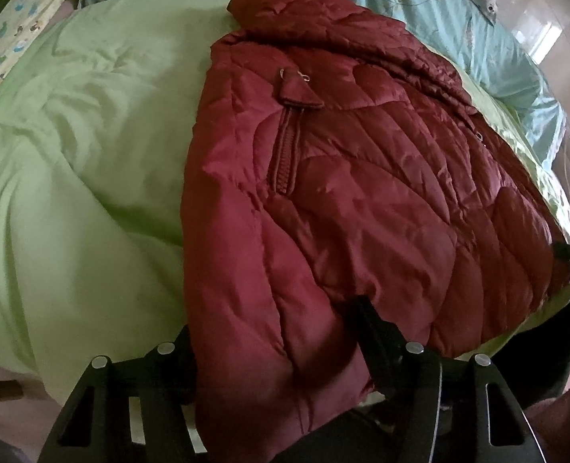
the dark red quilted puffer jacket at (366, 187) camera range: 15.2 centimeters.
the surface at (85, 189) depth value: 12.8 centimeters.
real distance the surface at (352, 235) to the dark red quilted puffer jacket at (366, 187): 4.1 centimeters.
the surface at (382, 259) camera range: 13.1 centimeters.
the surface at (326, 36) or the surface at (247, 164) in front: The surface at (247, 164).
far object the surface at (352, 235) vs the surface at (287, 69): The surface at (287, 69).
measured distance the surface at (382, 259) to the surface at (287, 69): 17.9 centimeters.
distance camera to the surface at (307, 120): 17.0 centimeters.
